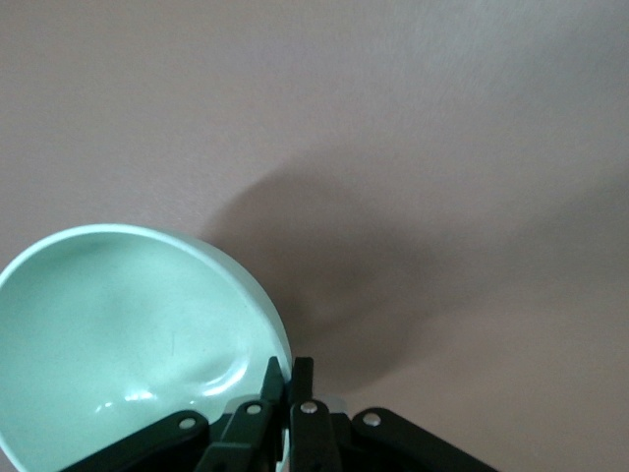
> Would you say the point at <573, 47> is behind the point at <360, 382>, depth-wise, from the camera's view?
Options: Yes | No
No
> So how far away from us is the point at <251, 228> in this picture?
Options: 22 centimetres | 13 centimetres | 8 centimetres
22 centimetres
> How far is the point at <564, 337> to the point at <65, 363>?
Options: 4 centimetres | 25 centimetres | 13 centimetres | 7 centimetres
25 centimetres
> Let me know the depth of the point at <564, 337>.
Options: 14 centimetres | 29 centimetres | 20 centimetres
20 centimetres
